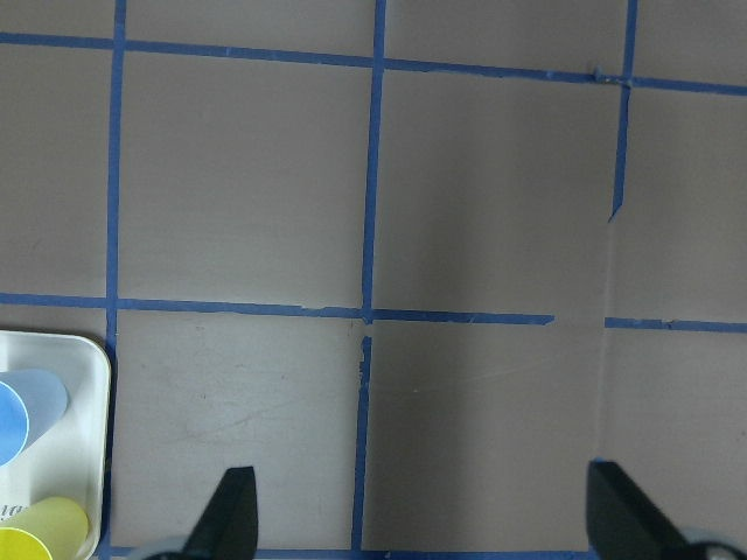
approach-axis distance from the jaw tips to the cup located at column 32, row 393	0.280 metres
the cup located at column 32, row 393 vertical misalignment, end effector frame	0.068 metres down
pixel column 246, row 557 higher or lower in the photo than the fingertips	lower
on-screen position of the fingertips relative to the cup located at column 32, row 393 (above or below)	below
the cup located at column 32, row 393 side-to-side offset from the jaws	0.301 metres left
